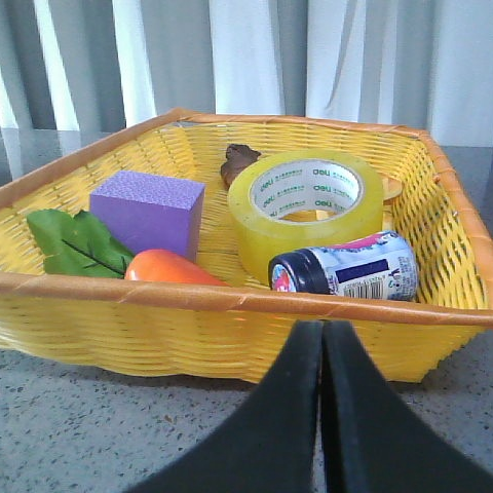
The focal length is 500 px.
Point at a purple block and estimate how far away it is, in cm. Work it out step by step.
Pixel: (150, 211)
Endpoints: (91, 206), (199, 220)
Size in pixels = √((199 - 91)² + (220 - 206)²) = 109 px
Actual size ≈ 6.8 cm
Depth = focal length × actual size / size in pixels = 500 × 6.8 / 109 = 31.2 cm
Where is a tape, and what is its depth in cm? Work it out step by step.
Pixel: (285, 184)
Endpoints: (236, 233), (373, 170)
Size in pixels = √((373 - 236)² + (233 - 170)²) = 151 px
Actual size ≈ 11.4 cm
Depth = focal length × actual size / size in pixels = 500 × 11.4 / 151 = 37.7 cm
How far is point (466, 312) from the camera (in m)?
0.22
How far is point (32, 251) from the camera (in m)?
0.30
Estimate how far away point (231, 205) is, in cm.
35.2
